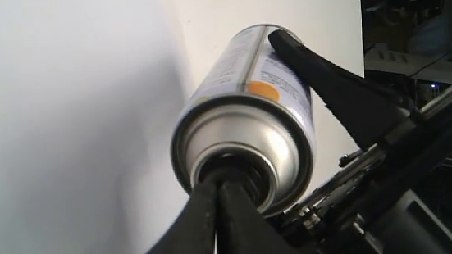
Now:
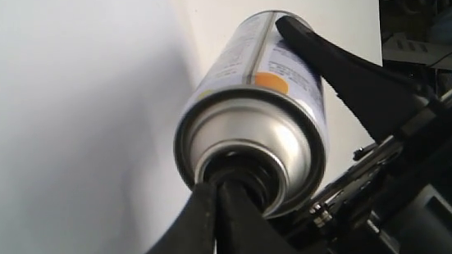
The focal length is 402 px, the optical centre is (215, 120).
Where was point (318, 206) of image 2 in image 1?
[307, 210]
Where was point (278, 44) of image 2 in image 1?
[270, 56]
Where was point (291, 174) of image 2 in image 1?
[281, 177]
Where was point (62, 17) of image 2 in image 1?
[62, 26]
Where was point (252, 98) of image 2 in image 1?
[245, 105]
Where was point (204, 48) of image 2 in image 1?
[196, 57]
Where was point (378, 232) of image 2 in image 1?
[363, 233]
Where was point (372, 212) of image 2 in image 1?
[357, 215]
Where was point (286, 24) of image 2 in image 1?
[278, 37]
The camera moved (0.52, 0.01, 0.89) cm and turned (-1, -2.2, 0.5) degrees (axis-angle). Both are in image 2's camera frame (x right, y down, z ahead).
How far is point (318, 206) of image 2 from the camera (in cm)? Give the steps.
Same point in image 1: (307, 210)
Lens distortion: small
With the camera's turn undone = (307, 210) rotated by (1, 2.2, -0.5) degrees = (324, 203)
Parallax in x = 324 - 318 = 6 px, too small to triangulate
Depth ~ 18.7 cm
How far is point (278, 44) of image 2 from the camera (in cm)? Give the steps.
Same point in image 1: (270, 56)
Lens distortion: small
With the camera's turn undone = (270, 56) rotated by (1, 2.2, -0.5) degrees = (285, 48)
Parallax in x = 285 - 278 = 7 px, too small to triangulate
Depth ~ 18.7 cm
